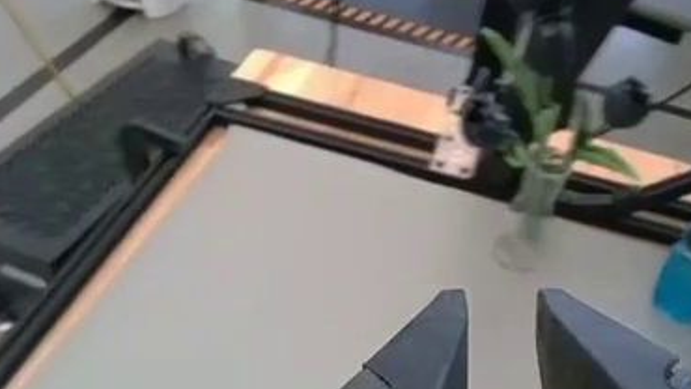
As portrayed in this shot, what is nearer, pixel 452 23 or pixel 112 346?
pixel 112 346

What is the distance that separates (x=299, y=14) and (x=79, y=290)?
221.2 cm

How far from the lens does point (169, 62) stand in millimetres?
1366

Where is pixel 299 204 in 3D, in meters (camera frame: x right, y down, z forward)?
(-0.048, 0.012, 0.702)

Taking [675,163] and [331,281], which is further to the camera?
[675,163]

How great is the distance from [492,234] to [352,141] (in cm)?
21.6

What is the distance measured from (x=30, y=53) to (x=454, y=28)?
1.615 m

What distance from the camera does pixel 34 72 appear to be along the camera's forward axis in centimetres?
226.2

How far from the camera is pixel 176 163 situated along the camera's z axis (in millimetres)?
736

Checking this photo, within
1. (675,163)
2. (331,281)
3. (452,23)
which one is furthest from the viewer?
(452,23)

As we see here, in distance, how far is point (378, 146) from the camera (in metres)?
0.769

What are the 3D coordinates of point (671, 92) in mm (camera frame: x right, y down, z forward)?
(1399, -445, 2434)

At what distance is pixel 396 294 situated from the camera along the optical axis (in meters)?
0.620

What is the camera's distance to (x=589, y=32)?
1.599ft

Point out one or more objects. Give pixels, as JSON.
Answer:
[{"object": "clear vase", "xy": [527, 216]}]

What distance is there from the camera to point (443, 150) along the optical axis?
0.764 m

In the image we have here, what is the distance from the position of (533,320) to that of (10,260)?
820mm

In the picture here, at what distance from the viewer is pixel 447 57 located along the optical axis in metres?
2.492
